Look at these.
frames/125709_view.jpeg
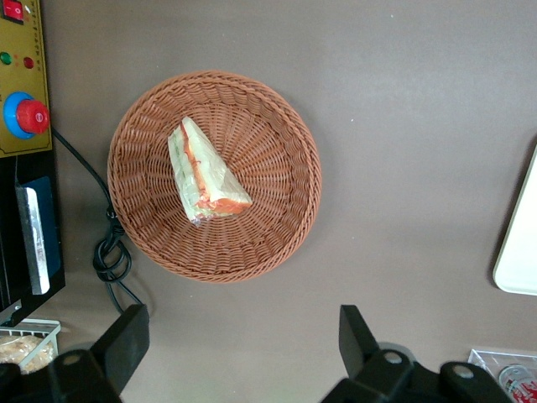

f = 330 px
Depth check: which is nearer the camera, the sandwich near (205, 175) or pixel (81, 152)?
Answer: Looks like the sandwich near (205, 175).
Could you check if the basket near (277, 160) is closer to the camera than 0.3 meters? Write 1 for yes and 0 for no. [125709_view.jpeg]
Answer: 0
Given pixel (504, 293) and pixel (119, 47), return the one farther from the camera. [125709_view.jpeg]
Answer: Pixel (504, 293), by depth.
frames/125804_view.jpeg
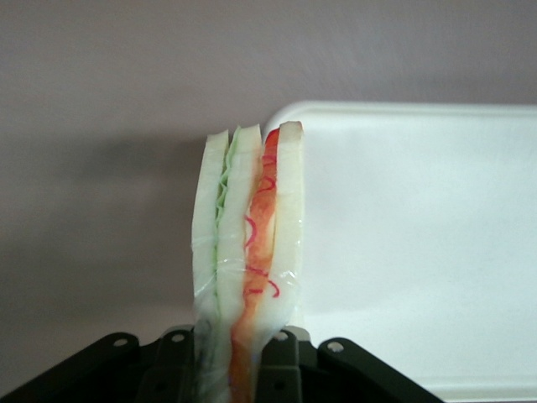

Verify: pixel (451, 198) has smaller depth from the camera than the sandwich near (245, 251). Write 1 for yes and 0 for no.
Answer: 0
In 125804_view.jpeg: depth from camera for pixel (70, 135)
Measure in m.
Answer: 0.228 meters, roughly.
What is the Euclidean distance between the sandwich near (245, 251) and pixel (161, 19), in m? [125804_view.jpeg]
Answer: About 0.174 meters apart.
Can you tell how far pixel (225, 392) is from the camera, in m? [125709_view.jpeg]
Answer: 0.607 meters.
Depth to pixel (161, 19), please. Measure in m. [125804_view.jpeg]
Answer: 0.210 meters, roughly.
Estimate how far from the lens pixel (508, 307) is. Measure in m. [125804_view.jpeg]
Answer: 0.285 meters, roughly.
